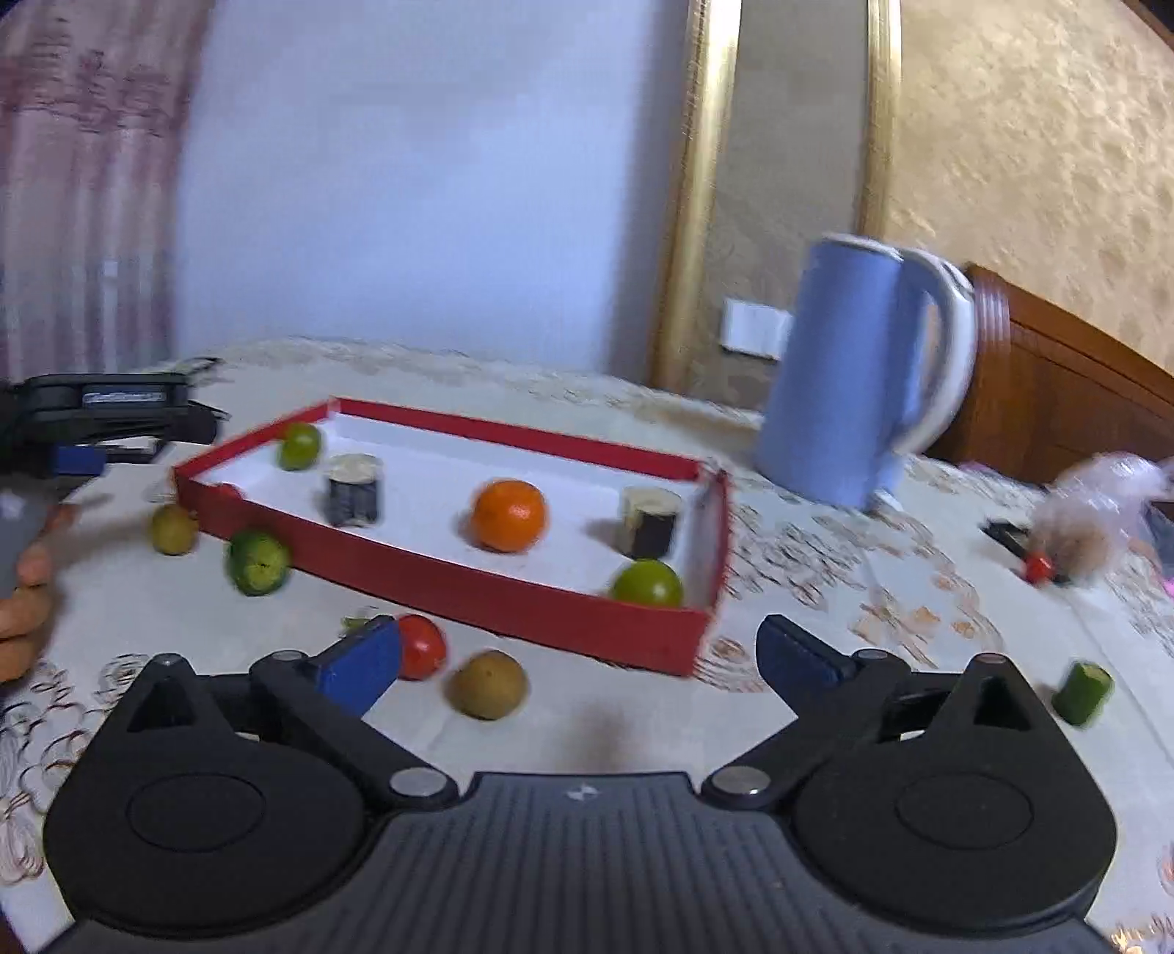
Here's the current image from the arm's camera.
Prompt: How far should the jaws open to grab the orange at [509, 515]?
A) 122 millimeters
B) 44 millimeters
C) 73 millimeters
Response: B

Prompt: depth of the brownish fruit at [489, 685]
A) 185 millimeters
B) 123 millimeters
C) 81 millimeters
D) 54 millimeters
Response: A

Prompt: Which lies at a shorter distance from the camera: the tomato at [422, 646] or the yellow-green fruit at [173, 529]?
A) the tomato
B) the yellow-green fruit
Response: A

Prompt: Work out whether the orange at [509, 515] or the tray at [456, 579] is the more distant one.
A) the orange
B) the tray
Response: A

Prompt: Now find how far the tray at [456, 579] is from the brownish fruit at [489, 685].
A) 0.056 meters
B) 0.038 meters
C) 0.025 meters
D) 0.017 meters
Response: A

